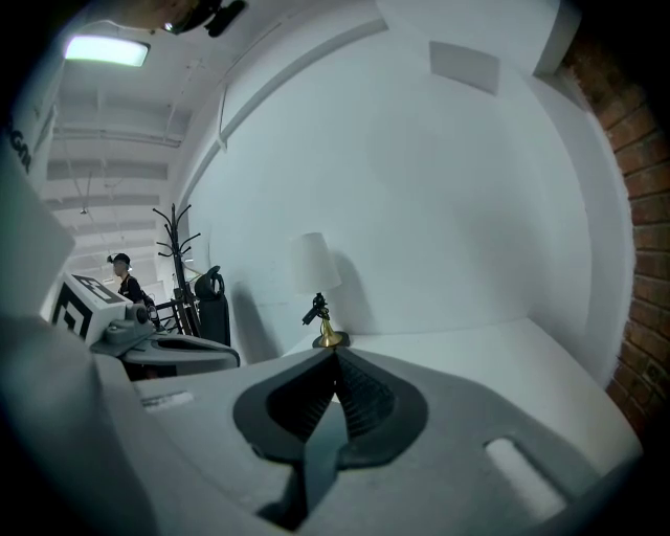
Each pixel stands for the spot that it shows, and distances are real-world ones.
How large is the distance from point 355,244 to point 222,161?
1285mm

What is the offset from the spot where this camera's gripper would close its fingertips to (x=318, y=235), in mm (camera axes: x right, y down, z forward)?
(-45, -153, 374)

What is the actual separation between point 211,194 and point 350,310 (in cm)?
142.3

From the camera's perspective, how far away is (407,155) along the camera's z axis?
0.413 metres

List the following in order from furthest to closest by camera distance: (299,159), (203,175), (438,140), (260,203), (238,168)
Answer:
1. (203,175)
2. (238,168)
3. (260,203)
4. (299,159)
5. (438,140)

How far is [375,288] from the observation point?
52.2 centimetres

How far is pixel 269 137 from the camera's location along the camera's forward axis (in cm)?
68.1

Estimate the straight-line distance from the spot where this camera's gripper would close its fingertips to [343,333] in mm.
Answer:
487

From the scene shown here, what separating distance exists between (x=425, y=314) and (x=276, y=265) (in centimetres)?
65.3

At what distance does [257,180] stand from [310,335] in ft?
2.759

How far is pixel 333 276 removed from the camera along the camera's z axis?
0.470 metres

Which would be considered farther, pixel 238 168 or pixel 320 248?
pixel 238 168

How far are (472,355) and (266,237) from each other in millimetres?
901

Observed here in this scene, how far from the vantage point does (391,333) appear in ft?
1.672

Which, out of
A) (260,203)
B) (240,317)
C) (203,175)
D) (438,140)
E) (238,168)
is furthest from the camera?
(203,175)

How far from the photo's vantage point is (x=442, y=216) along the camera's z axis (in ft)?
1.301

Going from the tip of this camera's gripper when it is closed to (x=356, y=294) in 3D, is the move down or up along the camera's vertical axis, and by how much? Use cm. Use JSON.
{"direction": "down", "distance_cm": 4.4}

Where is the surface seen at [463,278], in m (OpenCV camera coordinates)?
(0.371, 0.033, 0.388)

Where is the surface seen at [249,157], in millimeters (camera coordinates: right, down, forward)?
(-518, -663, 771)

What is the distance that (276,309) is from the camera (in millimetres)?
779

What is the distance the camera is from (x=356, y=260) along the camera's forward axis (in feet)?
1.781

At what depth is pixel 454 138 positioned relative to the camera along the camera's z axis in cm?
33.3

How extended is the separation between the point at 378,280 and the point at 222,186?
1.257 meters

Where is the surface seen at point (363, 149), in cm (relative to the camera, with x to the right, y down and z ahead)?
(9.8, -41.4, 47.4)

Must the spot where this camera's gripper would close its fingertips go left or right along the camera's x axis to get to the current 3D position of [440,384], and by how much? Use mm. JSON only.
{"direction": "right", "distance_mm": 53}

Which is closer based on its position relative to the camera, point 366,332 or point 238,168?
point 366,332

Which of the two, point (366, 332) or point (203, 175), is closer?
point (366, 332)
